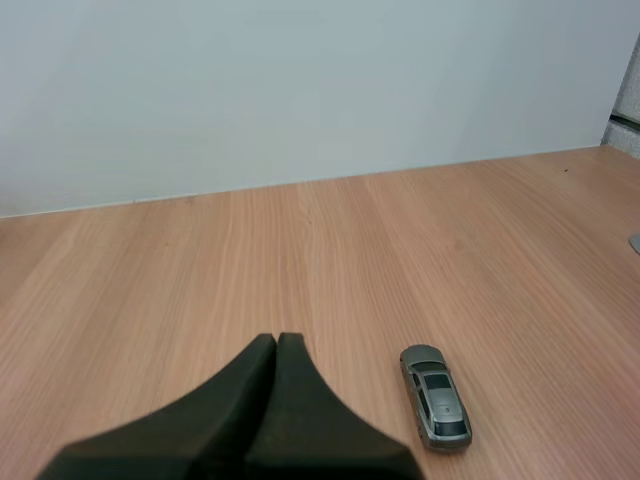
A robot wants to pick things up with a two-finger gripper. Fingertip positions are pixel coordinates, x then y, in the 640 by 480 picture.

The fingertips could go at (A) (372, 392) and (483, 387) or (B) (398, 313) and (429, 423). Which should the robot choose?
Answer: A

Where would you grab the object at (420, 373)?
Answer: [[391, 400], [468, 393]]

